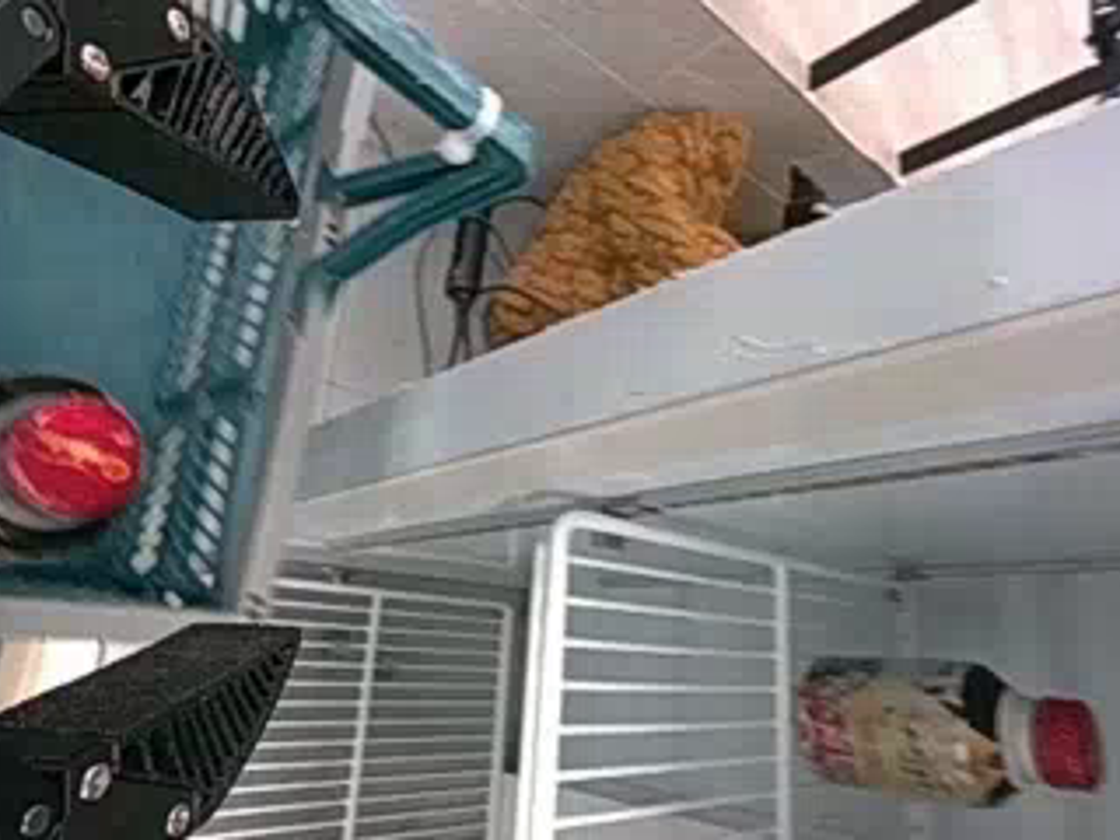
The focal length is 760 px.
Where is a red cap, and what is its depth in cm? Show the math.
Pixel: (1069, 733)
Edges: (1069, 701), (1069, 789)
Size in the image = 789 − 701 = 88 px
Physical size ≈ 3.6 cm
Depth = focal length × physical size ÷ size in the image = 760 × 3.6 ÷ 88 = 31.1 cm
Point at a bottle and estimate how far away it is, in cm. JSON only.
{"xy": [918, 726], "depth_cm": 34.9}
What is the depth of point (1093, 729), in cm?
32.5
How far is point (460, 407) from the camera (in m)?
0.297
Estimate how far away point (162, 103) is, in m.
0.127
